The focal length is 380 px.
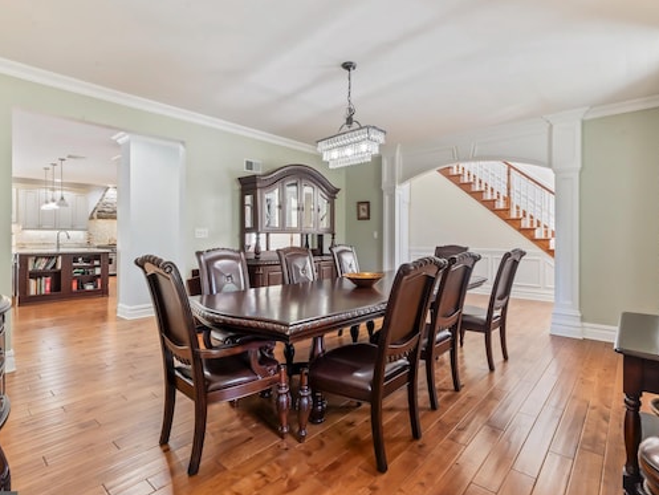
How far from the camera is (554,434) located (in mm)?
2114

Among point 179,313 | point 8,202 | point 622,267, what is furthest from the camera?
point 622,267

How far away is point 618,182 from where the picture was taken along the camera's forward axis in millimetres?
3887

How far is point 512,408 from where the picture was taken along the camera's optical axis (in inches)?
96.3

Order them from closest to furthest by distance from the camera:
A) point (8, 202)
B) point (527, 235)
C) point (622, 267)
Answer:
point (8, 202) < point (622, 267) < point (527, 235)

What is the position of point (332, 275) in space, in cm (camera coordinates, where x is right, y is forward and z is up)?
(5, 542, -39)

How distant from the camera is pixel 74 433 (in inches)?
88.8

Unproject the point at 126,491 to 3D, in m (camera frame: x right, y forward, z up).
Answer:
(-0.88, 1.73, -1.06)

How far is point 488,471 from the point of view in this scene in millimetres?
1799

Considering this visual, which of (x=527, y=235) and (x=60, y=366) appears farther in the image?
(x=527, y=235)

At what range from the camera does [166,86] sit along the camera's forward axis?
3.64 m

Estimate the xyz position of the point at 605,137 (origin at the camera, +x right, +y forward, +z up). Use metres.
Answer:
(3.02, 3.95, 1.21)

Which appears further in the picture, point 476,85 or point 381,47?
point 476,85

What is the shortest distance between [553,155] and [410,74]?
2.24 m

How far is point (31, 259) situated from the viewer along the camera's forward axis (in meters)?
6.21

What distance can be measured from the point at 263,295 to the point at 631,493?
2.13m

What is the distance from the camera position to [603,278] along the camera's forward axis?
404 centimetres

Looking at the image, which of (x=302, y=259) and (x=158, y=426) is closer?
(x=158, y=426)

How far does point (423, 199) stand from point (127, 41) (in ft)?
20.4

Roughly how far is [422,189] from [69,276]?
665 centimetres

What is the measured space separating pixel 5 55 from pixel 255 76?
6.19 feet

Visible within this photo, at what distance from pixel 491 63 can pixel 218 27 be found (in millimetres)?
2088

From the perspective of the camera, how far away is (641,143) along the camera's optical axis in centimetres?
374
